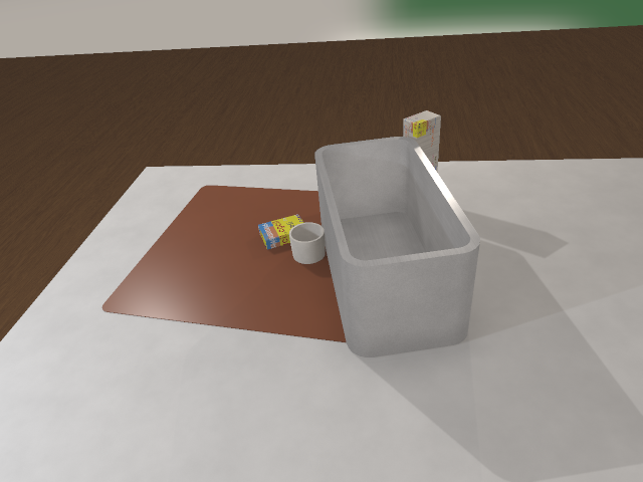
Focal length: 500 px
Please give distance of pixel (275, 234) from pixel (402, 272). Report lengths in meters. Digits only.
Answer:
0.274
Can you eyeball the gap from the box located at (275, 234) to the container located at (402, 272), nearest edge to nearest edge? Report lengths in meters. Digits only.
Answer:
0.020
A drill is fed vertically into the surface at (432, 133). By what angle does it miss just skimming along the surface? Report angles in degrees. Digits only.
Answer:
0
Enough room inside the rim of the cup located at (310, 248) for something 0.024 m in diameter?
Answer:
Yes
